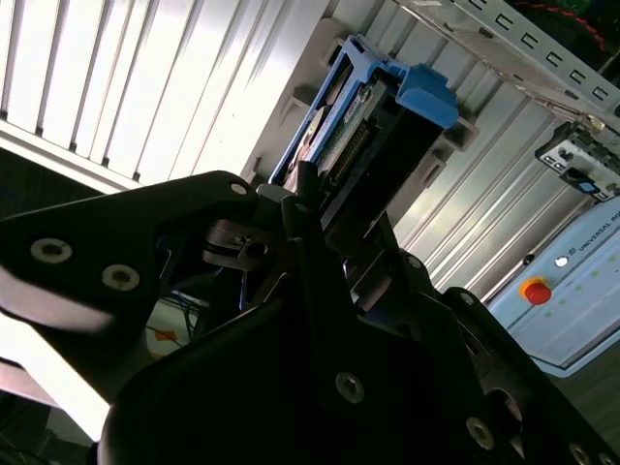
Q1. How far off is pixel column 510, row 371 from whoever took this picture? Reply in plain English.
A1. The camera's distance to pixel column 510, row 371 comes out to 4 in.

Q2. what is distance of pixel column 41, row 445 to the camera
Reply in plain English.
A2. The depth at pixel column 41, row 445 is 75 in.

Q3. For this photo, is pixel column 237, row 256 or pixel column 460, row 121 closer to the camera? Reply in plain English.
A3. For pixel column 237, row 256 versus pixel column 460, row 121, closer to the camera is pixel column 237, row 256.

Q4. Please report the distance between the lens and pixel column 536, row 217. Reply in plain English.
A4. As far as I can tell, pixel column 536, row 217 is 20 in from the camera.

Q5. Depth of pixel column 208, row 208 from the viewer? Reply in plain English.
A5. The range from the camera to pixel column 208, row 208 is 4 in.

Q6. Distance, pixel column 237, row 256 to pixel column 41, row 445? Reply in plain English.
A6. The actual distance between pixel column 237, row 256 and pixel column 41, row 445 is close to 97 in.

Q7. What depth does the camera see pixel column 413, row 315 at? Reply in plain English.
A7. In this image, the depth of pixel column 413, row 315 is roughly 4 in.

